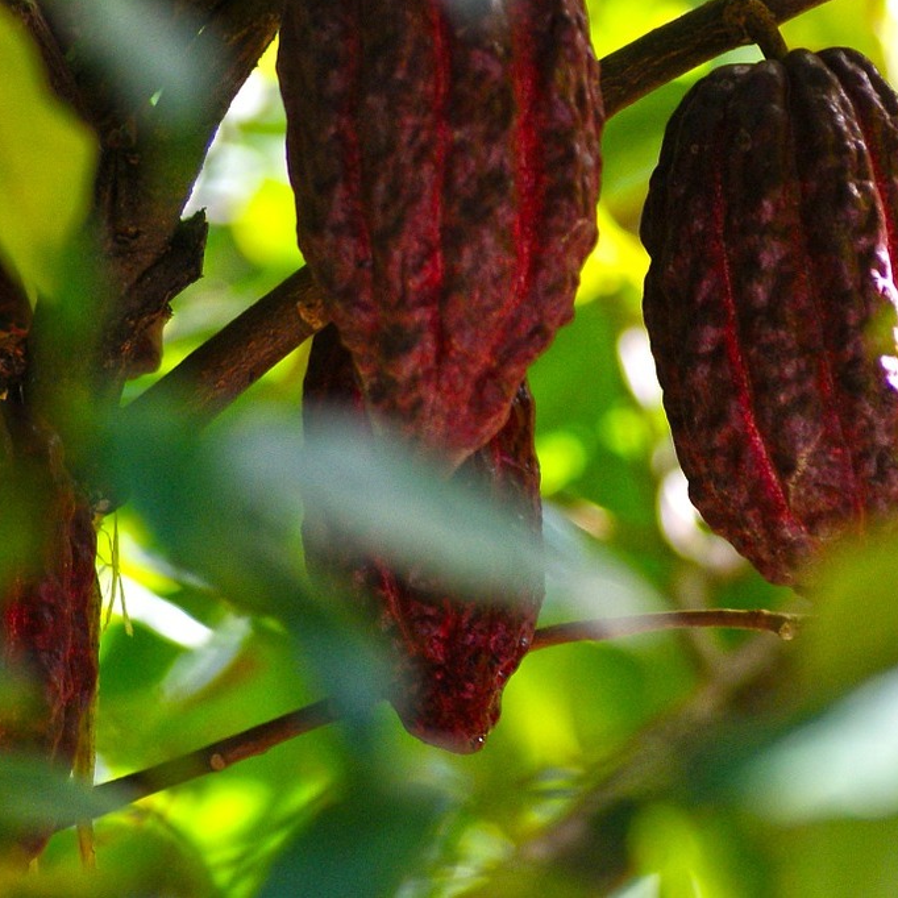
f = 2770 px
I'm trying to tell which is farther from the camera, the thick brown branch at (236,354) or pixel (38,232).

the thick brown branch at (236,354)

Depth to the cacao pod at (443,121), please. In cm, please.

~68.1 centimeters

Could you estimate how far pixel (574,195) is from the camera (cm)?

~68.5 centimeters

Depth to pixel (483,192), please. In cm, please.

~67.9 centimeters

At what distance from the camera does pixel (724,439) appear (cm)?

~75.0 centimeters

